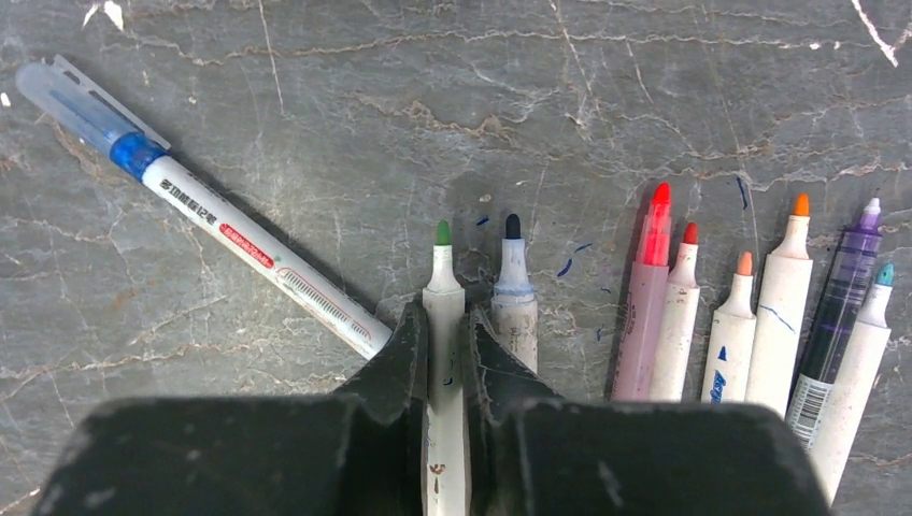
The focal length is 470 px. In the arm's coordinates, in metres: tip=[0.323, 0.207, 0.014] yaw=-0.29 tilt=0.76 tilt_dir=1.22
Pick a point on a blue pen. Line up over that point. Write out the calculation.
Blue pen: at (52, 85)
Going straight down, the gripper lands at: (448, 311)
Gap right in the image ≈ -0.109 m
Gap up in the image ≈ 0.068 m
Image right, in the arm's axes = (cos(yaw), sin(yaw)) = (cos(-0.29), sin(-0.29)) = (0.958, -0.286)
Image up, in the arm's axes = (-sin(yaw), cos(yaw)) = (0.286, 0.958)
Move = gap right × image right + gap up × image up = -0.109 × (0.958, -0.286) + 0.068 × (0.286, 0.958) = (-0.085, 0.096) m
Target = tip + move = (0.323, 0.207) + (-0.085, 0.096) = (0.238, 0.303) m
Length of the move = √((-0.085)² + 0.096²) = 0.128 m
Lined up before moving (within 0.02 m)? 0.128 ≥ 0.02, so no
